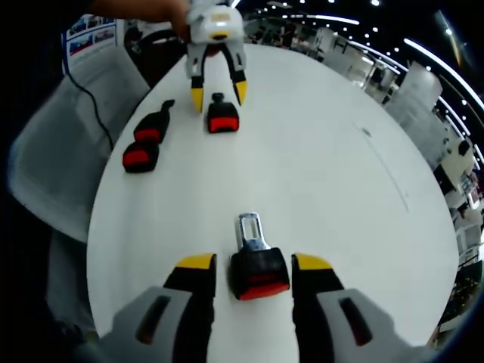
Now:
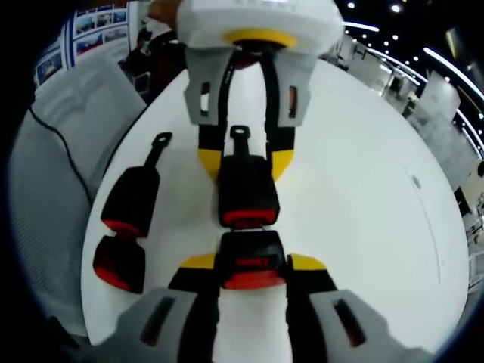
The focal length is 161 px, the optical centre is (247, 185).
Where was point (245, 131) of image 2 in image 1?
[221, 95]
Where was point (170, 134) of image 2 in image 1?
[173, 100]
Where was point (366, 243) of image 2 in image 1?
[305, 148]
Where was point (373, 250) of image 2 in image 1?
[312, 153]
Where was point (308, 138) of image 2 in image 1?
[263, 99]
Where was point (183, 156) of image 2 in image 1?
[183, 109]
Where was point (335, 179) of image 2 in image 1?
[280, 117]
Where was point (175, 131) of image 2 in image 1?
[176, 98]
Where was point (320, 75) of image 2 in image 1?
[288, 63]
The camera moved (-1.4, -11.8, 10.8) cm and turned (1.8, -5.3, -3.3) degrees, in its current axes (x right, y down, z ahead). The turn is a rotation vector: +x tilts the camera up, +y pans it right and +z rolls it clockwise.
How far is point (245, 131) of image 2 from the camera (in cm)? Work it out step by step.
Same point in image 1: (221, 95)
Lens distortion: too large to triangulate
Depth ~ 21.9 cm
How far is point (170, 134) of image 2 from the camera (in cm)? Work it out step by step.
Same point in image 1: (173, 100)
Lens distortion: too large to triangulate
Depth ~ 20.9 cm
